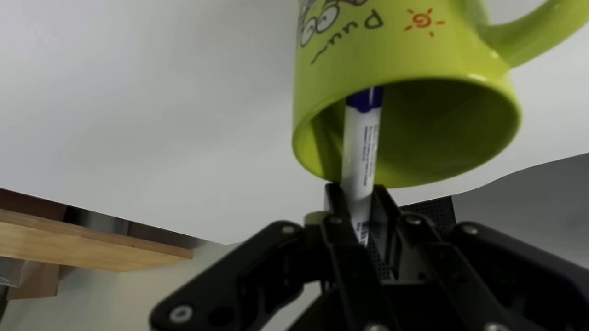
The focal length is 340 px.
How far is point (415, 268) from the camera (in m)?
0.11
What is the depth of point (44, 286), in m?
1.33
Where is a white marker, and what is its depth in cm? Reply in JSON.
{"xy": [361, 146], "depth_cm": 14.3}
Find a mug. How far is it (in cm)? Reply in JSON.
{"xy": [395, 55], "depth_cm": 10.5}
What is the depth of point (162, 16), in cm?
19.8
